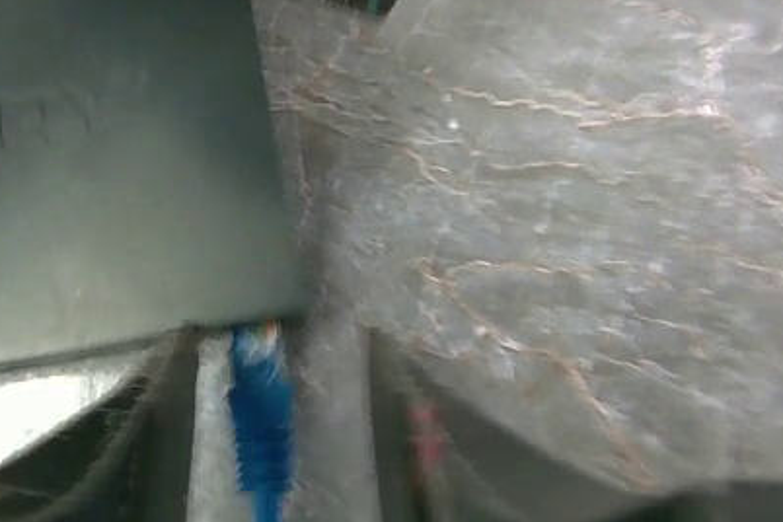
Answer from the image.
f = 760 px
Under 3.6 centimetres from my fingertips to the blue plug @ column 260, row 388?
yep
